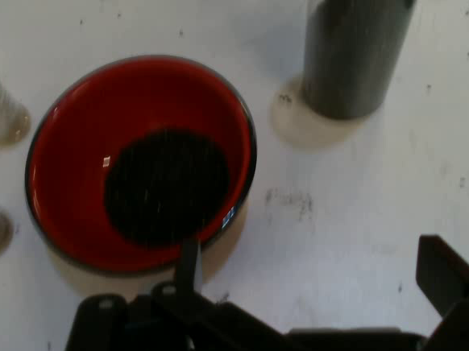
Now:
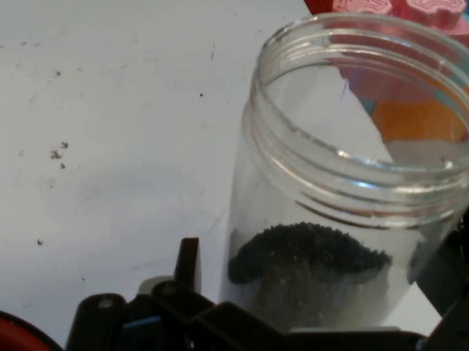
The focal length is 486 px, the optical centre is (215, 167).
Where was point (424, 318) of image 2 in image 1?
[451, 57]
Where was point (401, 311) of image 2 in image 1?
[435, 54]
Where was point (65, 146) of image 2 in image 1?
out of view
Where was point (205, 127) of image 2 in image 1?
out of view
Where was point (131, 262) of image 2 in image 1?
[243, 42]
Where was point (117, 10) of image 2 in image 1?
out of view
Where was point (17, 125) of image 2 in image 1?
out of view
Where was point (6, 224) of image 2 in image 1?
[156, 26]
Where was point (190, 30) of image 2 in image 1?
out of view
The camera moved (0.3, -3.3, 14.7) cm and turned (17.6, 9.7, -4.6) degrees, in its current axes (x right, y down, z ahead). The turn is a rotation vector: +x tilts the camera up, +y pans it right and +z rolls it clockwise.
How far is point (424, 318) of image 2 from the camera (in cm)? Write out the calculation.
In image 1: (451, 57)
Lens distortion: small
With the camera's turn undone = (451, 57) rotated by (-17.6, -9.7, 4.6) degrees = (355, 225)
Shift in y = 225 - 318 = -93 px
Pixels from centre = 225 - 167 = 58 px
Depth = (focal length * move down - pixels from centre * move ahead) / shift = (486 * (-3.3) - 58 * 14.7) / (-93) = (-1603.8 - 852.6) / (-93) = -2456.4 / (-93) = 26.4 cm
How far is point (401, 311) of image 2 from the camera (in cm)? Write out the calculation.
In image 1: (435, 54)
Lens distortion: small
With the camera's turn undone = (435, 54) rotated by (-17.6, -9.7, 4.6) degrees = (341, 221)
Shift in y = 221 - 311 = -90 px
Pixels from centre = 221 - 167 = 54 px
Depth = (focal length * move down - pixels from centre * move ahead) / shift = (486 * (-3.3) - 54 * 14.7) / (-90) = (-1603.8 - 793.8) / (-90) = -2397.6 / (-90) = 26.6 cm
